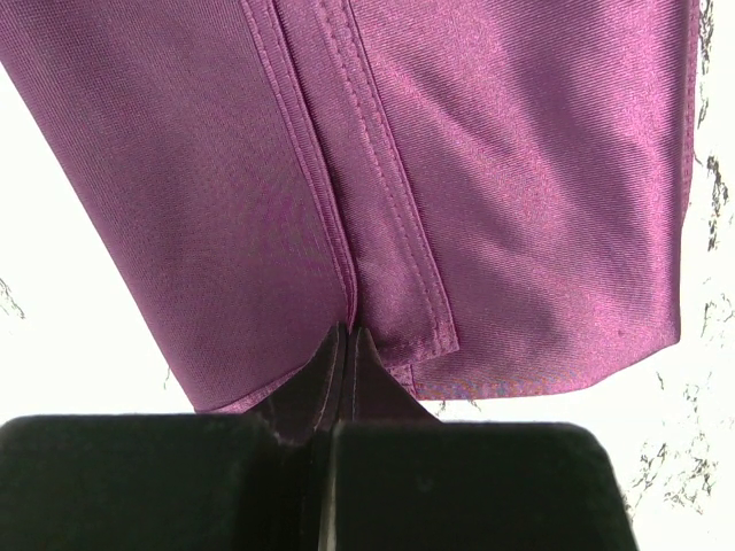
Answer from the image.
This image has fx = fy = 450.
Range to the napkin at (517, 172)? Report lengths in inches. 4.8 inches
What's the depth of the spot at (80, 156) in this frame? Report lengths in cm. 12.6 centimetres
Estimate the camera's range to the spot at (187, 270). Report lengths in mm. 139 millimetres
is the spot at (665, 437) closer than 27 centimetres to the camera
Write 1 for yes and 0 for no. 1
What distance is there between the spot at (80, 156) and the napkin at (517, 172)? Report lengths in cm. 12.2 centimetres
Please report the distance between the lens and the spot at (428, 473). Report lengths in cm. 3.1 centimetres
